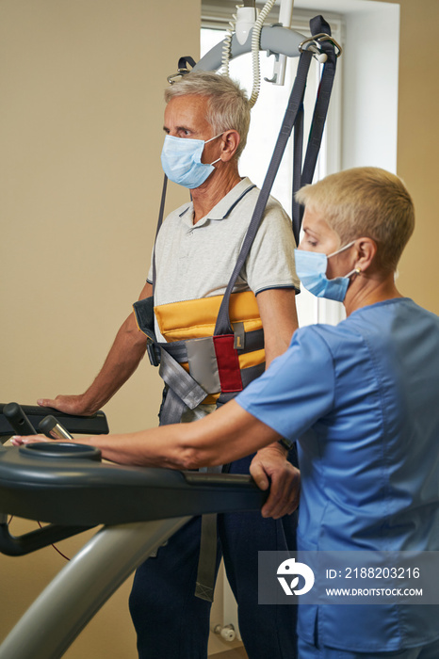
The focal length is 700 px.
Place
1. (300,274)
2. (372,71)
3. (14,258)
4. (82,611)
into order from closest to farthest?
(82,611), (300,274), (14,258), (372,71)

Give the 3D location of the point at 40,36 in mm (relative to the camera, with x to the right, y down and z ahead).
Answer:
(-597, -976, 2328)

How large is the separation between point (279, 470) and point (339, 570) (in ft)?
0.63

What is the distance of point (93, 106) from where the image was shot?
7.94 ft

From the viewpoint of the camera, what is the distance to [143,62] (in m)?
2.47

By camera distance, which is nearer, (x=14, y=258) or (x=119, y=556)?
(x=119, y=556)

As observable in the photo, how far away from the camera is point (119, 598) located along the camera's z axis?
2557 mm

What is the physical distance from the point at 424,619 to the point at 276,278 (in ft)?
2.30

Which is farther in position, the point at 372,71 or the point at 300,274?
the point at 372,71

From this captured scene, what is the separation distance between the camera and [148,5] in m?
2.46

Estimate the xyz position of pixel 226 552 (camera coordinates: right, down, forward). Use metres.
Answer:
(0.02, 0.49, 1.54)

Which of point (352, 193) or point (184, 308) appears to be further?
point (184, 308)

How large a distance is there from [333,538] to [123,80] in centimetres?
187

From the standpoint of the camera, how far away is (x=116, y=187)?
96.9 inches

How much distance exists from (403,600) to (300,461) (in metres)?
0.27

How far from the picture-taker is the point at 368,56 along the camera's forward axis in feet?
10.1

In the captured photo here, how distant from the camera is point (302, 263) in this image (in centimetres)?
120

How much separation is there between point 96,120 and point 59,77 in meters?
0.18

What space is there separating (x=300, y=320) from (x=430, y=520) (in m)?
2.15

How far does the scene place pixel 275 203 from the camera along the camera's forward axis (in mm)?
1570

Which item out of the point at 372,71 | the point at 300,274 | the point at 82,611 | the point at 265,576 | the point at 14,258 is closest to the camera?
the point at 82,611

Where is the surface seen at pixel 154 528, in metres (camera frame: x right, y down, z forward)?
(-0.10, 0.31, 1.07)

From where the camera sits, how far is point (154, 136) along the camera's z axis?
249 cm
